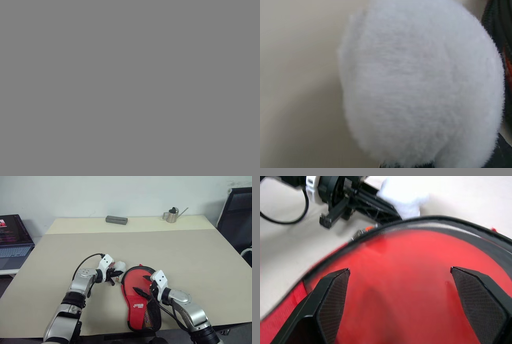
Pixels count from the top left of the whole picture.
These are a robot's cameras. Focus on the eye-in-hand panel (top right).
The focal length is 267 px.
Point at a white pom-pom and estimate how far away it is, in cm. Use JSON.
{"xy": [423, 80], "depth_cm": 5.7}
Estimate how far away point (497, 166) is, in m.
0.06
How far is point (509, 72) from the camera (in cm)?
10.3
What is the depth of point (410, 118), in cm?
5.5
